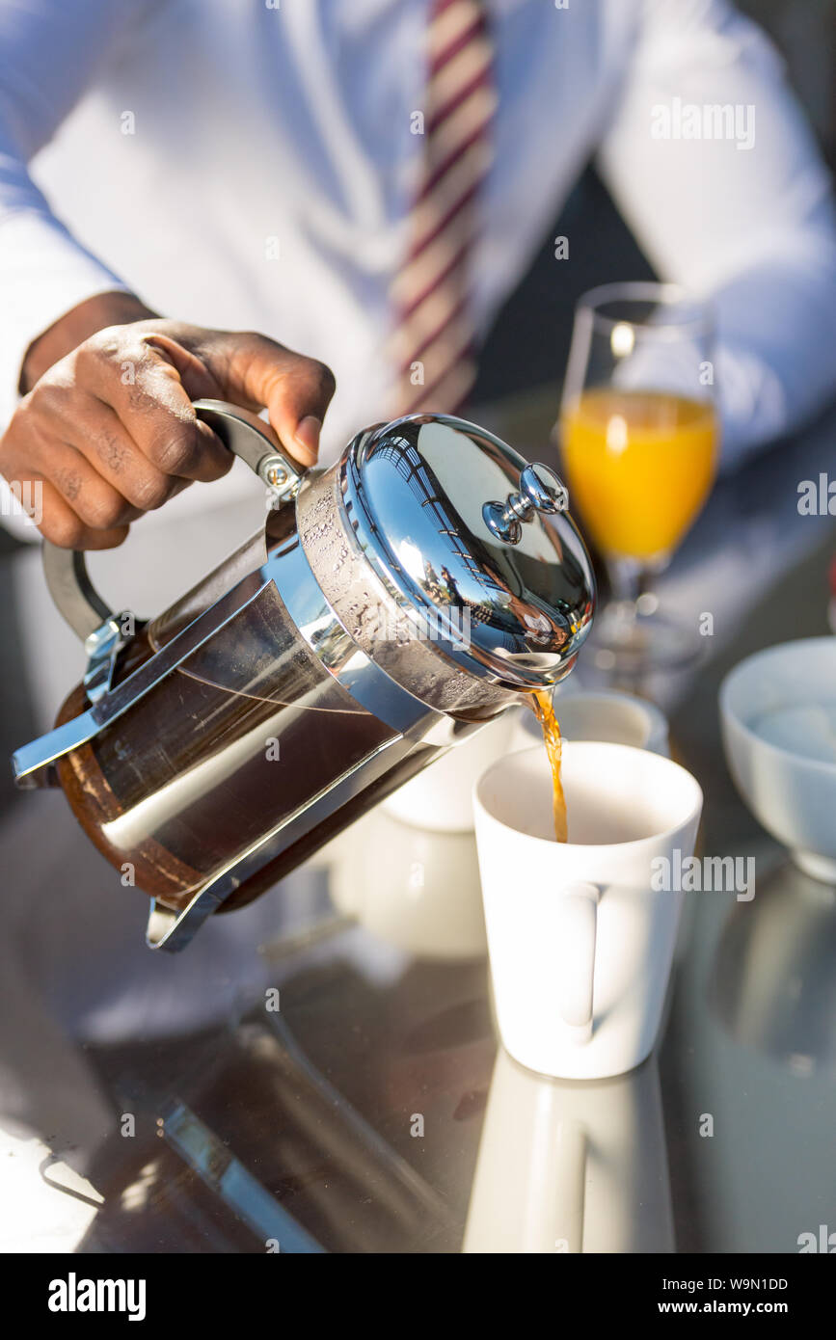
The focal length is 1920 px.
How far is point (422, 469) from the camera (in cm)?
58.3
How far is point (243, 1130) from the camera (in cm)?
63.2
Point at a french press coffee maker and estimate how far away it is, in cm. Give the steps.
Pixel: (311, 658)
Opposite edges: (86, 831), (552, 473)
Size in pixels = √((552 - 86)² + (831 - 473)²) = 588 px
Actual size ≈ 18.6 cm
Depth = focal length × actual size / size in pixels = 1920 × 18.6 / 588 = 60.7 cm
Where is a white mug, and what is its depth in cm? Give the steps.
Pixel: (581, 902)
Opposite edges: (571, 1076), (592, 741)
Size in pixels = √((592 - 571)² + (1076 - 741)²) = 336 px
Actual size ≈ 10.9 cm
Depth = focal length × actual size / size in pixels = 1920 × 10.9 / 336 = 62.3 cm
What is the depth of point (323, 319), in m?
1.159
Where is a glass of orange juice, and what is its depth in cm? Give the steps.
Pixel: (639, 452)
Opposite edges: (639, 282), (639, 669)
Size in pixels = 669 - 282 = 387 px
Actual size ≈ 19.0 cm
Depth = focal length × actual size / size in pixels = 1920 × 19.0 / 387 = 94.3 cm
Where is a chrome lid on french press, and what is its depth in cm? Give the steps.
Pixel: (471, 546)
Opposite edges: (374, 428), (570, 666)
Size in pixels = √((570 - 374)² + (666 - 428)²) = 308 px
Actual size ≈ 9.3 cm
Depth = focal length × actual size / size in pixels = 1920 × 9.3 / 308 = 58.0 cm
